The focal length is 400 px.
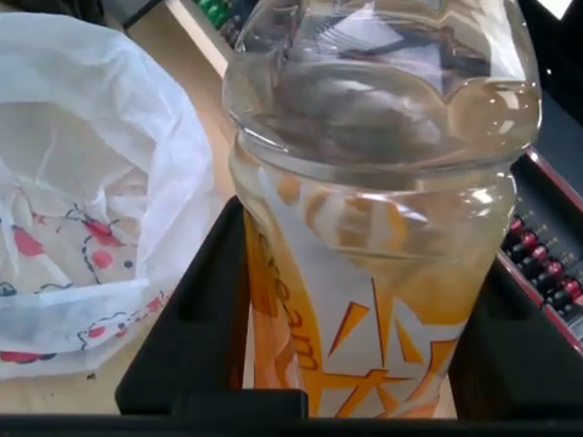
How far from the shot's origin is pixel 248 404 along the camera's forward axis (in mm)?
60

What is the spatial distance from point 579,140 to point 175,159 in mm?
2694

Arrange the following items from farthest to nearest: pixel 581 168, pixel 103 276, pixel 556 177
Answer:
1. pixel 581 168
2. pixel 556 177
3. pixel 103 276

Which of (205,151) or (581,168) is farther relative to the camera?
(581,168)

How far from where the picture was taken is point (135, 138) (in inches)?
16.97

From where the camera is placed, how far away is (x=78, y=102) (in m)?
0.423

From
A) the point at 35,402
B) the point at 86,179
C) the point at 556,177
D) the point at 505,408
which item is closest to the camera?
the point at 505,408

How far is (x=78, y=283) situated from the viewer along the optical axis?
333 millimetres

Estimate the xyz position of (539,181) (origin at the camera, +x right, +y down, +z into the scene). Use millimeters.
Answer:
(1286, -191, 1995)

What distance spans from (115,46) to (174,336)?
40.0cm

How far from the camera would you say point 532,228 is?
1684 millimetres

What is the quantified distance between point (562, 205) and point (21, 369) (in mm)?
2264

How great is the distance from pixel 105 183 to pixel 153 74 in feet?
0.413

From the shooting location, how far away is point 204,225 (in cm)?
37.5

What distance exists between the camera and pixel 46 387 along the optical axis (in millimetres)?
258

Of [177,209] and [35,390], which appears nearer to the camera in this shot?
[35,390]

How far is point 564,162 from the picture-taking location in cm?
226.3

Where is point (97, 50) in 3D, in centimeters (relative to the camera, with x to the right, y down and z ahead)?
(-18.4, -16.1, 39.1)

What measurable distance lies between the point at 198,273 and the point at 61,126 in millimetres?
411

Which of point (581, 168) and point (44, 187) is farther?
point (581, 168)

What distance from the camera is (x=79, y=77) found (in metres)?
0.403

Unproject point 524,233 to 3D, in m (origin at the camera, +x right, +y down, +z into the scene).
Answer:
(1.007, 0.067, 1.673)
